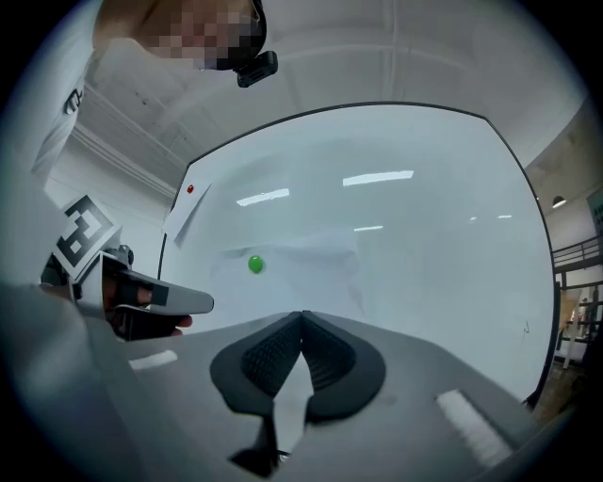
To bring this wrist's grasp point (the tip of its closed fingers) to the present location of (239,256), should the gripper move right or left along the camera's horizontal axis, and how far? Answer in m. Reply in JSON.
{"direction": "left", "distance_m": 0.116}

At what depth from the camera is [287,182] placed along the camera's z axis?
281mm

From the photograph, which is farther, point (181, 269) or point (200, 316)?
point (181, 269)

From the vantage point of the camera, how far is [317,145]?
0.288 meters

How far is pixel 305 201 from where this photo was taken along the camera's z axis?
10.09 inches

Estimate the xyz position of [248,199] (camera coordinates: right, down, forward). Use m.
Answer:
(-0.121, -0.091, 0.300)

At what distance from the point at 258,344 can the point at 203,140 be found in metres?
3.267

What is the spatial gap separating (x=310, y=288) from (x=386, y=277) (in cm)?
11.5

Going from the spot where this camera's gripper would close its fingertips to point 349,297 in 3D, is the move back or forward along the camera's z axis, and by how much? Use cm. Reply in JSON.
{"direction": "forward", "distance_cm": 8.7}

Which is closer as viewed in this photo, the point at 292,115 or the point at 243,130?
the point at 292,115

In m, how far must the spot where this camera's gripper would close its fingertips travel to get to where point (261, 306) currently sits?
0.149

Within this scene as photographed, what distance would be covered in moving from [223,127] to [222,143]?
238.5 centimetres

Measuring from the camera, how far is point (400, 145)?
0.233m

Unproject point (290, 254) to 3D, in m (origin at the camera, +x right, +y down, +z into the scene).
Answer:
(-0.020, 0.025, 0.237)

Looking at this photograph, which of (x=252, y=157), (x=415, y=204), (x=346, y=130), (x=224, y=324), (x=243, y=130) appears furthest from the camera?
(x=243, y=130)

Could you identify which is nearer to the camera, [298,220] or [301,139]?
[298,220]

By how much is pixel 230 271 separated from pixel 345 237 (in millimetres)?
226

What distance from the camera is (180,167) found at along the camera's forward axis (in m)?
2.082

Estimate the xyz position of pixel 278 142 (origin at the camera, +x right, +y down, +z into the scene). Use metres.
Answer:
(-0.063, -0.254, 0.328)

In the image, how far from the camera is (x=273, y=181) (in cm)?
29.3

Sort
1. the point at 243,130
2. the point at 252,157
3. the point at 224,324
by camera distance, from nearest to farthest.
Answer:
the point at 224,324 < the point at 252,157 < the point at 243,130

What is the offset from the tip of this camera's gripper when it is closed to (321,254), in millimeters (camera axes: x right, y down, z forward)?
(37, -30, 116)

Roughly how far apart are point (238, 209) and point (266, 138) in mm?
227

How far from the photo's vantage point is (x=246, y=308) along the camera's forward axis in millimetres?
233

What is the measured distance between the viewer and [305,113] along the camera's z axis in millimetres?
337

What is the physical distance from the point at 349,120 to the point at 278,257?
0.371 meters

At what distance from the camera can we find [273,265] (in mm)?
241
